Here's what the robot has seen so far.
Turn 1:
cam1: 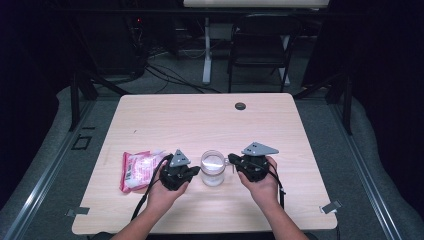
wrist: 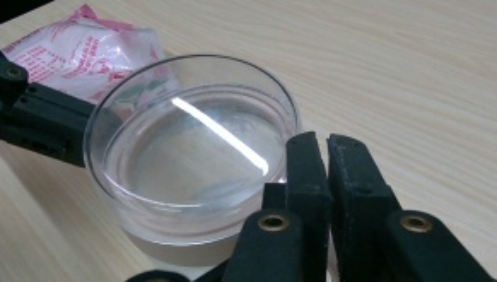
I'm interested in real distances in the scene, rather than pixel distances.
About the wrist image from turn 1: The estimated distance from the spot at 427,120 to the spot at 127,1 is 0.371 m.
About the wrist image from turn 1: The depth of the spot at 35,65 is 0.313 m.
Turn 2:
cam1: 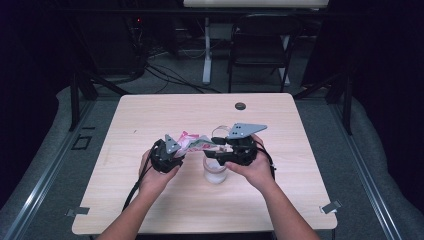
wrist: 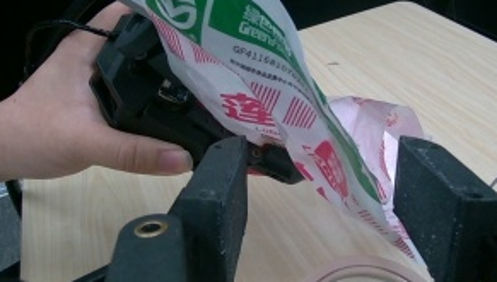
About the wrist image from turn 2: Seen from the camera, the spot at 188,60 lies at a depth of 0.139 m.
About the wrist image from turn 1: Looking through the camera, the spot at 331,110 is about 0.281 m away.
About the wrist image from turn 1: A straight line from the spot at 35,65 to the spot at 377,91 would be 0.274 m long.
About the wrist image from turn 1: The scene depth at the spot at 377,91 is 0.288 m.
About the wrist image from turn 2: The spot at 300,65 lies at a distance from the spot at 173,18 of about 0.036 m.
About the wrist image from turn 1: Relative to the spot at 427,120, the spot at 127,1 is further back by 0.199 m.
